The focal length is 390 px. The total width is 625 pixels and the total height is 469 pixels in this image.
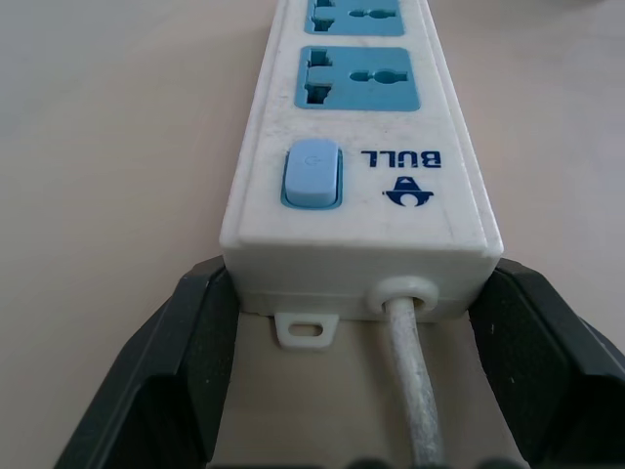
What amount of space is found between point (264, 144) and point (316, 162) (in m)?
0.017

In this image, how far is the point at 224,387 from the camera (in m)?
0.082

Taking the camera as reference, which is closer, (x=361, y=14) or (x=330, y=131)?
(x=330, y=131)

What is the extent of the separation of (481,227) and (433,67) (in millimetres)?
60

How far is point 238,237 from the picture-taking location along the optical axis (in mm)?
76

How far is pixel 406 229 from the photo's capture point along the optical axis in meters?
0.077

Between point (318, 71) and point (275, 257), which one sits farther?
point (318, 71)

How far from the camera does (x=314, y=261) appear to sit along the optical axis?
7.9 centimetres

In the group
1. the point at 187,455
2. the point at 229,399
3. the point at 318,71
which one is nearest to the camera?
the point at 187,455

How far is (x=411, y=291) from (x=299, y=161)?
1.45 inches

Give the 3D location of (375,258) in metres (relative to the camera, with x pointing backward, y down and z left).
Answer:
(-0.077, 0.004, -0.012)

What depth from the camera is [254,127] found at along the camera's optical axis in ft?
0.320

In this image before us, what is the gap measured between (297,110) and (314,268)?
0.044 m

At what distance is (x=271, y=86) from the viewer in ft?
0.351

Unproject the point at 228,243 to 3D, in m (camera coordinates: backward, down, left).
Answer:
(-0.077, 0.002, 0.017)

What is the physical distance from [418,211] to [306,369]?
1.79 inches

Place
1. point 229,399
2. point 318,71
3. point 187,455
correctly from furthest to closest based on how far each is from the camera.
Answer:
point 318,71 > point 229,399 > point 187,455

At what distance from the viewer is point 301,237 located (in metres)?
0.076

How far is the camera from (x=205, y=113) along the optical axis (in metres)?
0.153

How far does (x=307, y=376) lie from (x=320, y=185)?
0.045 m

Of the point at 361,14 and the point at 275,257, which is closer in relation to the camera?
the point at 275,257

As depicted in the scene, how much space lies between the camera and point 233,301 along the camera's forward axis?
0.301 ft

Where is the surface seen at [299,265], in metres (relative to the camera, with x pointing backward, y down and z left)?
(-0.080, 0.006, 0.003)
